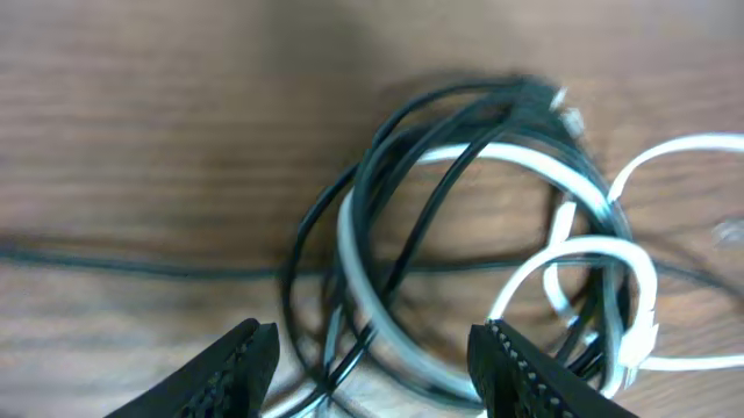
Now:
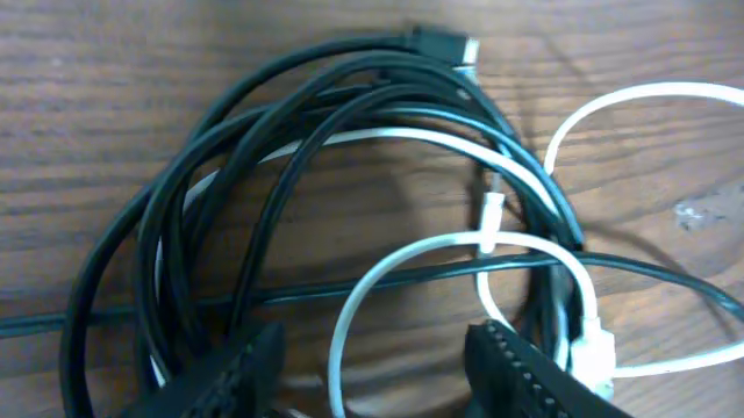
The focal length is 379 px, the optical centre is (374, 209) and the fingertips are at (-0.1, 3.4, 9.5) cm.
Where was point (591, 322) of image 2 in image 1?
[645, 313]
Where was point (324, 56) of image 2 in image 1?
[452, 93]
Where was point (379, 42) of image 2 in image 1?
[491, 85]
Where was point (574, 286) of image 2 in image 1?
[624, 283]
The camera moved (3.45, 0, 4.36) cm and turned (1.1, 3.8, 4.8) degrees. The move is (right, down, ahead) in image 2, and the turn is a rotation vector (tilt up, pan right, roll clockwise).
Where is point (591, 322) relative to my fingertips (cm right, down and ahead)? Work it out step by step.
Same point in image 1: (645, 313)
Lens distortion: small
Without the rotation = (645, 313) rotated by (-1.1, -3.8, -4.8) degrees = (617, 295)
Parallax in y = 295 − 322 = -27 px
Pixels from centre = 295 − 209 = 86 px
Depth = (focal length × move down − pixels from centre × move ahead) / parallax = (379 × 0 − 86 × 4.36) / (-27) = (0 − 374.96) / (-27) = -374.96 / (-27) = 13.9 cm
Right of the camera = (x − centre x) × depth / focal length = (591 − 374) × 13.9 / 379 = 8.0 cm
Down from the camera = (y − centre y) × depth / focal length = (322 − 209) × 13.9 / 379 = 4.1 cm
Offset = (right, down, depth) − fingertips = (8.0, 4.1, 13.9) − (-0.1, 3.4, 9.5) = (8.1, 0.7, 4.4) cm
Is that point where the fingertips would close? no
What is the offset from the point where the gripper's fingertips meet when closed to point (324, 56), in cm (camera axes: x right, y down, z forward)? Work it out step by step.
Same point in image 1: (452, 93)
Lens distortion: small
Without the rotation = (452, 93) rotated by (-1.1, -3.8, -4.8) degrees = (416, 97)
Parallax in x = 416 − 324 = 92 px
Pixels from centre = 416 − 374 = 42 px
Depth = (focal length × move right − pixels from centre × move ahead) / parallax = (379 × 3.45 − 42 × 4.36) / 92 = (1307.55 − 183.12) / 92 = 1124.43 / 92 = 12.2 cm
Right of the camera = (x − centre x) × depth / focal length = (324 − 374) × 12.2 / 379 = -1.6 cm
Down from the camera = (y − centre y) × depth / focal length = (56 − 209) × 12.2 / 379 = -4.9 cm
Offset = (right, down, depth) − fingertips = (-1.6, -4.9, 12.2) − (-0.1, 3.4, 9.5) = (-1.5, -8.3, 2.7) cm
Is that point where the fingertips would close? no
